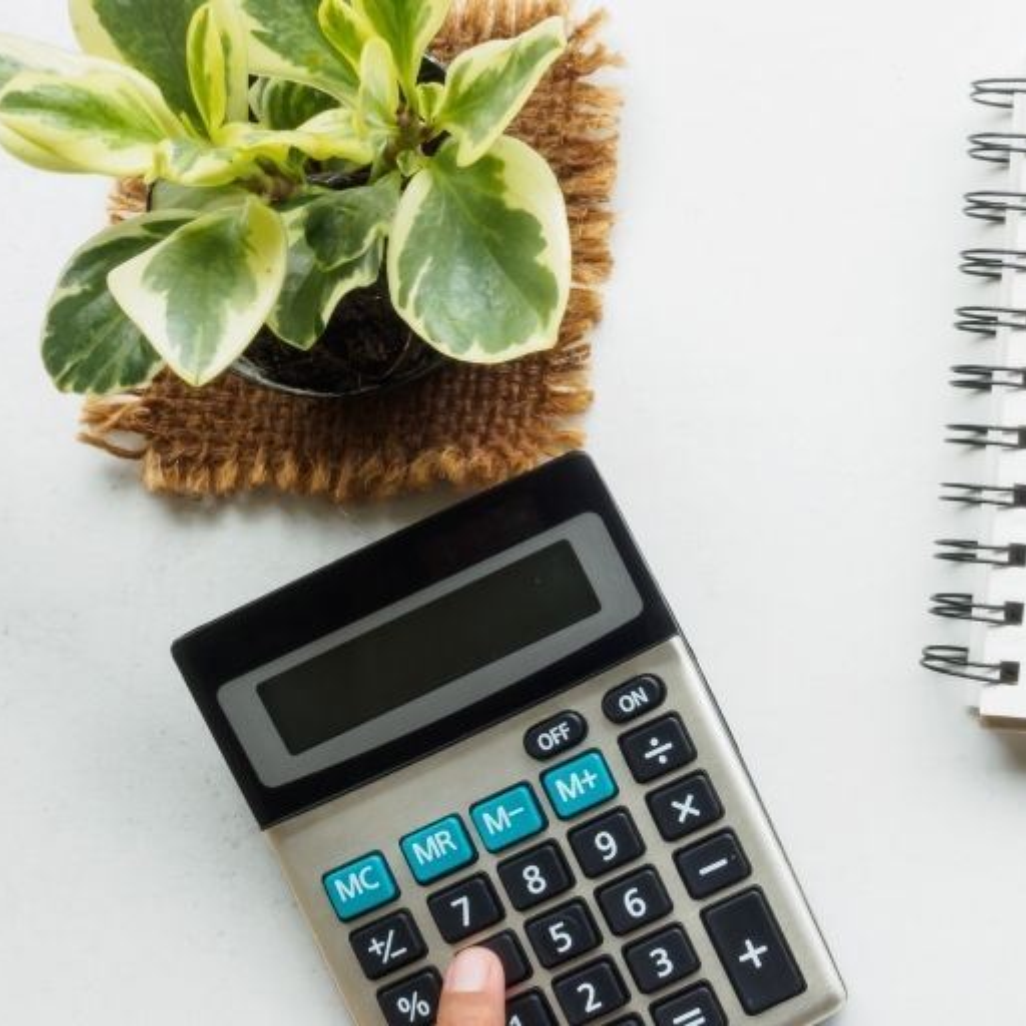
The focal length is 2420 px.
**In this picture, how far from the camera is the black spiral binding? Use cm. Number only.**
71.2

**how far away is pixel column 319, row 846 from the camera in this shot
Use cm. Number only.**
68.4

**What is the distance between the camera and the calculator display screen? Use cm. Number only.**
68.2

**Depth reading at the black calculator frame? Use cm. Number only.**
68.1

